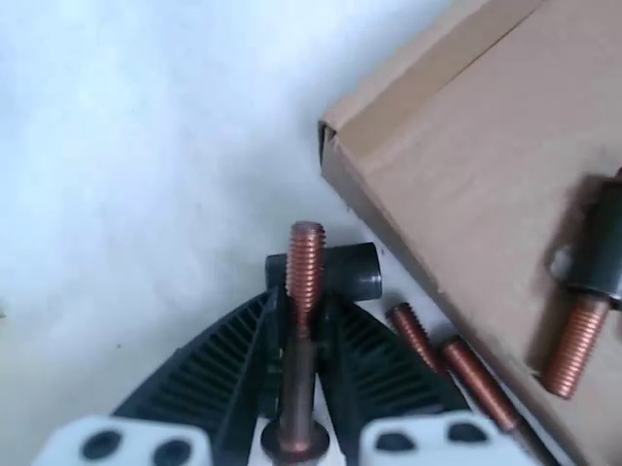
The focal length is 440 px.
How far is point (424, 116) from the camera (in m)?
0.150
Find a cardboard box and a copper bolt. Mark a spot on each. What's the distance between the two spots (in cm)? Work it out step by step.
Cardboard box: pixel (469, 150), depth ~ 14.8 cm
Copper bolt: pixel (562, 373), depth ~ 12.9 cm
Offset across the image ~ 7.2 cm
Depth offset = 14.8 - 12.9 = 1.9 cm
Distance = sqrt(offset across the image**2 + depth offset**2) = sqrt(7.2**2 + 1.9**2) = 7.4 cm
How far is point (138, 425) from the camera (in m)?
0.077
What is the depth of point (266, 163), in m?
0.155
